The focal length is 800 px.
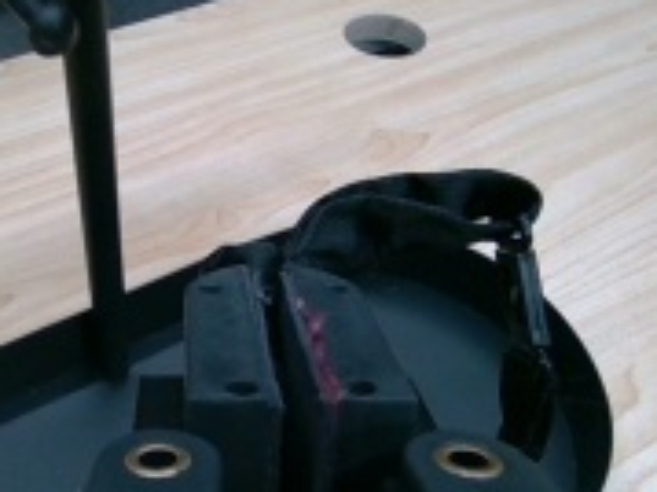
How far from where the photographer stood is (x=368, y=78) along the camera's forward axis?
46.7 cm

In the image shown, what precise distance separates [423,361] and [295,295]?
0.230 m

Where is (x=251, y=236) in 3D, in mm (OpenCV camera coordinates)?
(-36, -4, 365)

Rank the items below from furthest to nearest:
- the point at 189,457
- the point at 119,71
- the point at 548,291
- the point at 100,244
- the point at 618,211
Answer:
the point at 119,71
the point at 618,211
the point at 548,291
the point at 100,244
the point at 189,457

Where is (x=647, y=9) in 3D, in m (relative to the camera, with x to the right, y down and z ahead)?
(0.198, -0.149, 0.556)

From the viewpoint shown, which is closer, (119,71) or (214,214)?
(214,214)

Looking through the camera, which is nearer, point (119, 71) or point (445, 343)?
point (445, 343)

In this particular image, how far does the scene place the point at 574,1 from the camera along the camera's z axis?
555 millimetres

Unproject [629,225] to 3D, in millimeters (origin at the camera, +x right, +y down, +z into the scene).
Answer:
(137, -8, 402)

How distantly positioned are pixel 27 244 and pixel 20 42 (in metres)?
1.359

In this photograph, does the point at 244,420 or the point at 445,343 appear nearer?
the point at 244,420

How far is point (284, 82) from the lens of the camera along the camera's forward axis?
1.490ft

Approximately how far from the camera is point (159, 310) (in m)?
0.304

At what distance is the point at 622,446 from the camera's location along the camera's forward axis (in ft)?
1.024

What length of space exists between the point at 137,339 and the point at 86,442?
4.8cm

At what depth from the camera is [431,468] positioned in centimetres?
7.2

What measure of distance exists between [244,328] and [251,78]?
1.235ft

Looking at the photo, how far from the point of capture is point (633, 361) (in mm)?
342

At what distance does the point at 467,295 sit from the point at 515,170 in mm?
105

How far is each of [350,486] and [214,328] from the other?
0.080 ft

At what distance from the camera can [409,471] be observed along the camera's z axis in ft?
0.235

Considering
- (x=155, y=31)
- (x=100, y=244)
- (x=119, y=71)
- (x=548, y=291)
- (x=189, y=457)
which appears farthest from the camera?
(x=155, y=31)

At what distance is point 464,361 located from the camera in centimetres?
32.7
